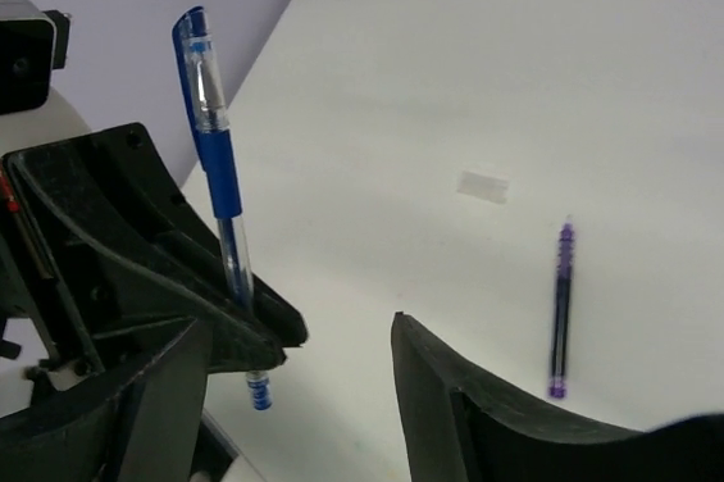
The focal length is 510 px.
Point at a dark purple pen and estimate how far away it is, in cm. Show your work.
Location: (567, 233)
Opposite edges: (556, 398), (566, 222)
Size in pixels = √((566 − 556)² + (398 − 222)²) = 176 px
Actual size ≈ 11.6 cm
Distance from the camera = focal length × actual size ÷ size in pixels = 510 × 11.6 ÷ 176 = 33.6 cm
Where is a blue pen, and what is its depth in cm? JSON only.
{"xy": [205, 104], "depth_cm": 15.1}
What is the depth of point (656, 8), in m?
0.36
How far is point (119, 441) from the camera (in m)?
0.08
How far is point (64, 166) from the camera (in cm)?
18.9
